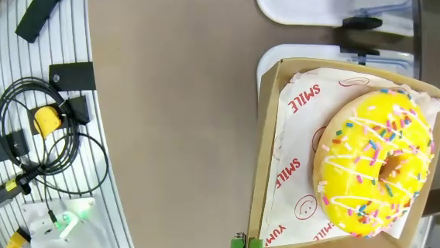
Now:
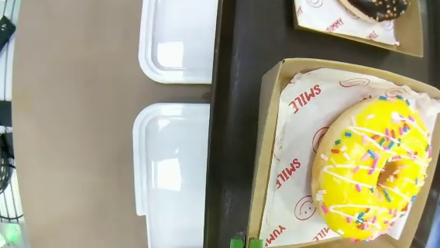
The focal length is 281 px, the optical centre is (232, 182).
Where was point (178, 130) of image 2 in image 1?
hidden
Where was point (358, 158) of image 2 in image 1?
moved
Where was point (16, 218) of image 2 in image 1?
[89, 191]
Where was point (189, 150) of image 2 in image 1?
hidden
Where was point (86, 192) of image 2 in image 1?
[197, 146]
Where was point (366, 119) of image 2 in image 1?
moved
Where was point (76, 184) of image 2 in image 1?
[185, 138]
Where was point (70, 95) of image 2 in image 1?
[172, 41]
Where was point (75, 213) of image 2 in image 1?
[183, 171]
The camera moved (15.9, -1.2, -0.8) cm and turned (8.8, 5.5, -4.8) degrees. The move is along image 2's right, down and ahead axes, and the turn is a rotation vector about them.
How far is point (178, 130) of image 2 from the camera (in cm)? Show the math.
Match in image 1: hidden, so can't triangulate
Estimated depth ~ 42.7 cm
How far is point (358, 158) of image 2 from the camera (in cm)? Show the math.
Match in image 1: it moved, so can't triangulate
Estimated depth ~ 14.1 cm
